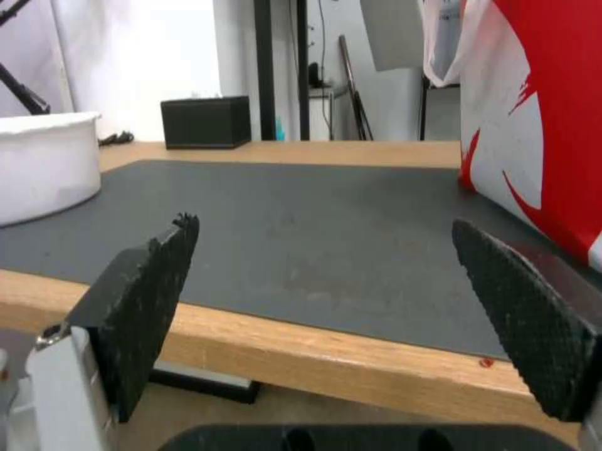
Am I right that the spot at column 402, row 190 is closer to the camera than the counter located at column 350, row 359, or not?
nope
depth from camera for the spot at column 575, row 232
Close to 242 millimeters.
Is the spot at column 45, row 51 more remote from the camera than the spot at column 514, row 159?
yep
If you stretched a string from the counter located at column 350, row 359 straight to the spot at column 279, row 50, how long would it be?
Straight line: 1169 millimeters.
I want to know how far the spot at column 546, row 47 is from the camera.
Depth: 233 millimeters.
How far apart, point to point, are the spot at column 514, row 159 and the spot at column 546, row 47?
roughly 75 millimeters
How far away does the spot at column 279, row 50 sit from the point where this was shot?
1218 millimeters or so.
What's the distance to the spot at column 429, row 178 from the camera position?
That's 500 millimeters.
